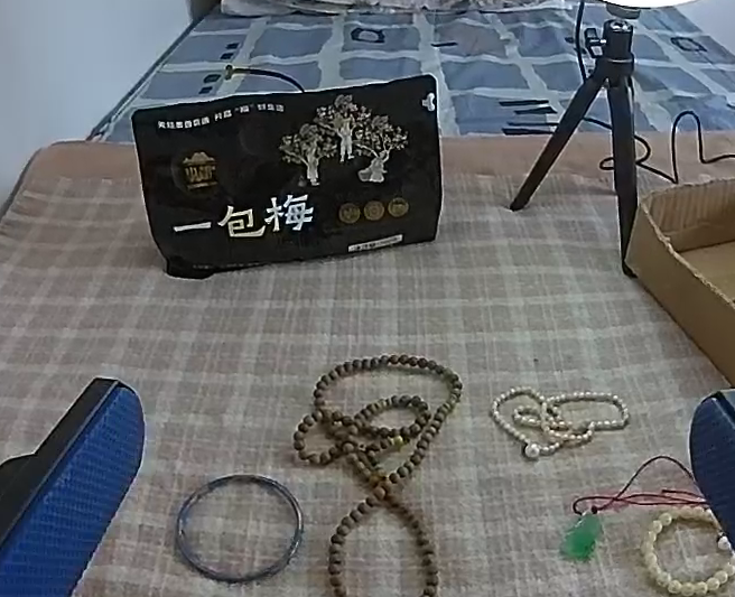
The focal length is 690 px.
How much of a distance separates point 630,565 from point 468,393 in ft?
0.516

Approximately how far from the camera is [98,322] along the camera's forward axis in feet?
1.651

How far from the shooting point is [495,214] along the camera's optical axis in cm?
61.8

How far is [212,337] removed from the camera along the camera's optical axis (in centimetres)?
49.3

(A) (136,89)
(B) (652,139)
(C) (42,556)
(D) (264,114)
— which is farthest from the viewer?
(A) (136,89)

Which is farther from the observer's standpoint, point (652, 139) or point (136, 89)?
point (136, 89)

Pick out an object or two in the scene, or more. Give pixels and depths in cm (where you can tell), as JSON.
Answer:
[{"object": "white pearl string", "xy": [559, 421]}, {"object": "brown wooden bead strand", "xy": [369, 455]}, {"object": "pink checked blanket", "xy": [206, 320], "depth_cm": 50.8}, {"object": "black printed snack bag", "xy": [290, 175], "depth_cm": 52.8}, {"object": "thin blue-grey ring", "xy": [242, 528]}]

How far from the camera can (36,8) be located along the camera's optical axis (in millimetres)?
657

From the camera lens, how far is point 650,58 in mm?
1023

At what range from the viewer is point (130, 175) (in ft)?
2.256

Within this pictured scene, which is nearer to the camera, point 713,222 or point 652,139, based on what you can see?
point 713,222

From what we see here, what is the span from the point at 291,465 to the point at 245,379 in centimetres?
8.2

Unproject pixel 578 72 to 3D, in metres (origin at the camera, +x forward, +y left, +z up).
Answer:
(0.958, -0.316, 0.333)

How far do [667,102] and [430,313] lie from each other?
1.875 feet

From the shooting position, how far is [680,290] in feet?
1.489

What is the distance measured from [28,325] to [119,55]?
563mm

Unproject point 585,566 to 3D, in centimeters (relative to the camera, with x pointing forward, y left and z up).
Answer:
(33.6, -11.2, -14.6)

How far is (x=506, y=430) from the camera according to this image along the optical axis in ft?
1.363
